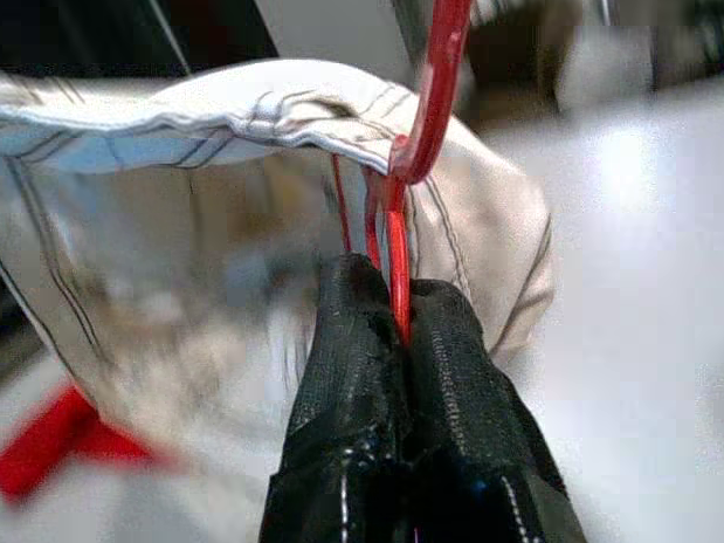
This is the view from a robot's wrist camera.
**Camera distance of the point at 460,310 (centimeters)? A rough figure will do. Answer in a sentence.**
Relative to the camera, the point at 460,310 sits at a depth of 8 centimetres.

**Find the depth of the point at 721,527. Use centimeters. A rough figure will do. Answer in a sentence.**
The point at 721,527 sits 20 centimetres from the camera.

**The point at 379,335 and the point at 661,50: which of them is farther from the lens? Answer in a sentence.**
Measured from the camera, the farther of the point at 379,335 and the point at 661,50 is the point at 661,50.

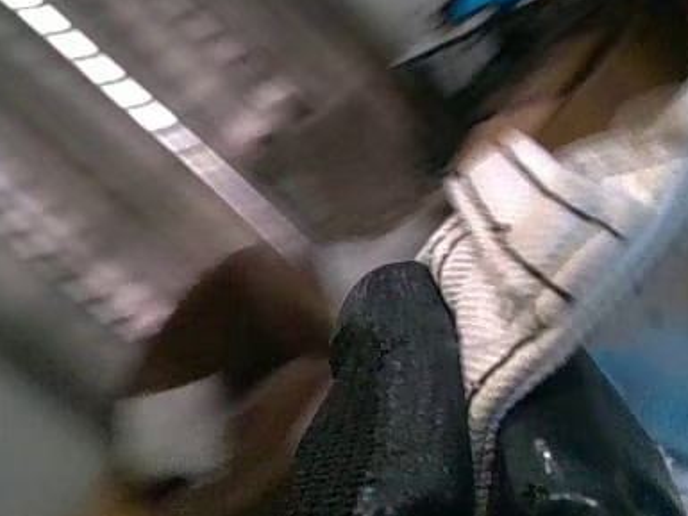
**Camera distance of the point at 376,454 (centimeters)? A rough figure will do. Answer in a sentence.**
Relative to the camera, the point at 376,454 sits at a depth of 6 centimetres.

**Find the depth of the point at 447,368. Use centimeters. A rough figure will do. Answer in a sentence.**
The point at 447,368 sits 7 centimetres from the camera.

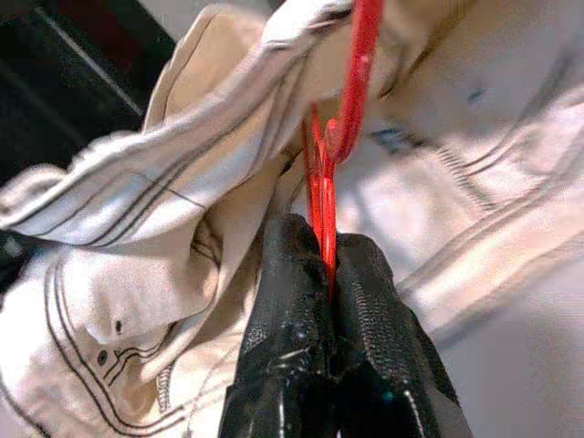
**Camera distance of the point at 311,309 (centimeters)? A rough figure will do. Answer in a sentence.**
Relative to the camera, the point at 311,309 sits at a depth of 6 centimetres.

**Find the depth of the point at 302,282. Use centimeters. A rough figure will do. Answer in a sentence.**
The point at 302,282 sits 7 centimetres from the camera.

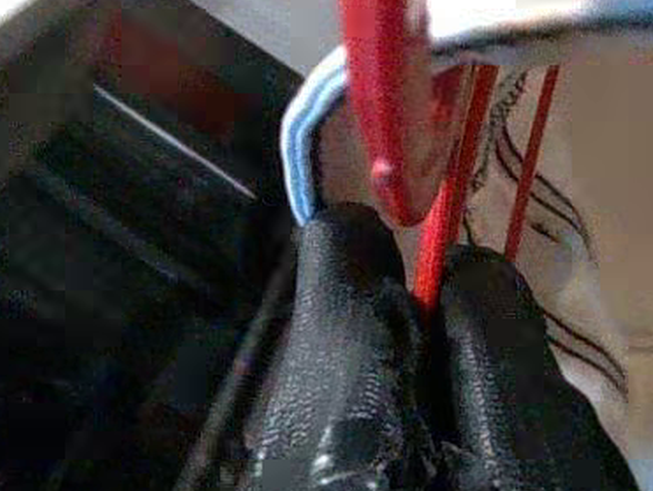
**Camera distance of the point at 354,439 (centimeters)? A rough figure will do. Answer in a sentence.**
Relative to the camera, the point at 354,439 sits at a depth of 6 centimetres.

**Find the depth of the point at 506,326. Use centimeters. A rough figure will do. Answer in a sentence.**
The point at 506,326 sits 7 centimetres from the camera.

